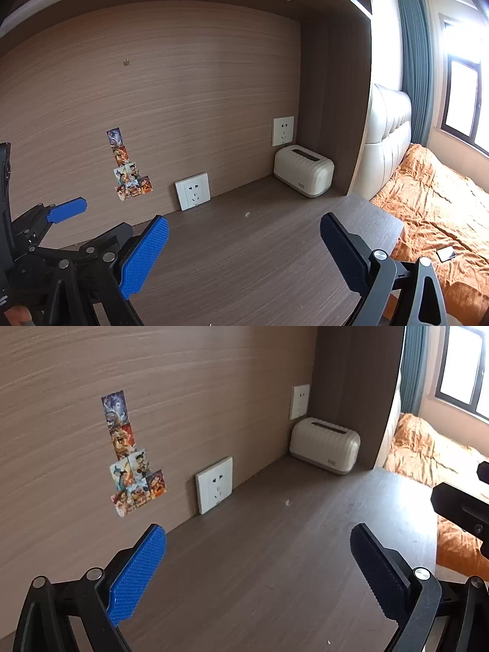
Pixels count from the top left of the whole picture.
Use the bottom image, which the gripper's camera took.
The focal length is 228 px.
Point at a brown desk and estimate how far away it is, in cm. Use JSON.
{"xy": [255, 588], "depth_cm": 28.6}
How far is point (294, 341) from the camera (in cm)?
45.6
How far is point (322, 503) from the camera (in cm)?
45.4
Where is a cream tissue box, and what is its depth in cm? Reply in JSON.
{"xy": [324, 450], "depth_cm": 53.9}
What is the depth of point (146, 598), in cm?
24.9
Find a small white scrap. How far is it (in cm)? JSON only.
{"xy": [328, 641], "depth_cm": 21.1}
